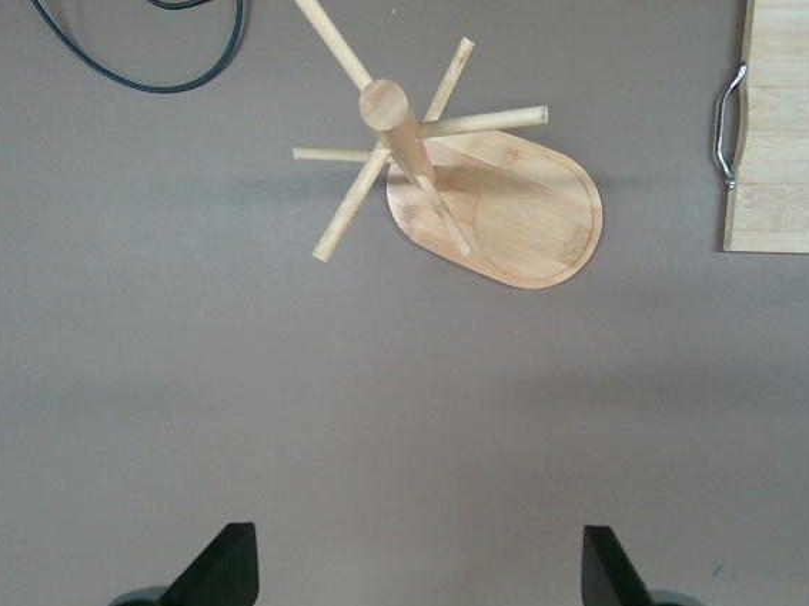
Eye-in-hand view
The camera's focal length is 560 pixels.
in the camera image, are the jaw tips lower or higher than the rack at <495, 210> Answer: The jaw tips are lower in the camera image.
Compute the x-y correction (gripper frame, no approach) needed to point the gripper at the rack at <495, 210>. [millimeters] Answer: The gripper should go 51 millimeters right and 165 millimeters up.
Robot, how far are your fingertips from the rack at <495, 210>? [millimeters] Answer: My estimate: 438 millimeters.
